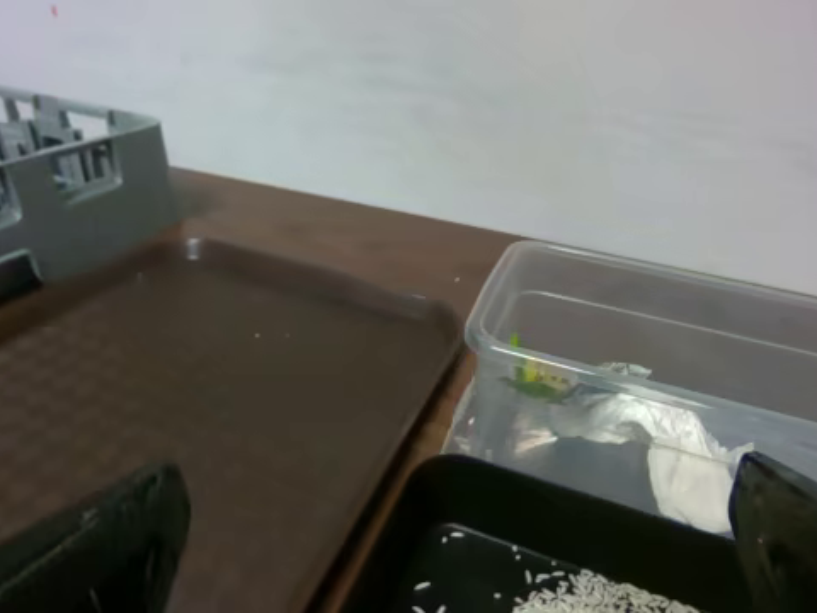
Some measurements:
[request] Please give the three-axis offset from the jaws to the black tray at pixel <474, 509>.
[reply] 1.2 centimetres to the right, then 13.9 centimetres down, then 13.9 centimetres forward
